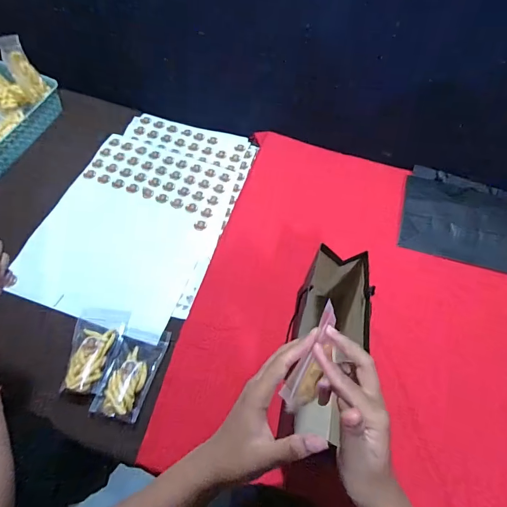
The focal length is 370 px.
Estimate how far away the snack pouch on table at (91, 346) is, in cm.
70.1
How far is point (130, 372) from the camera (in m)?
0.668
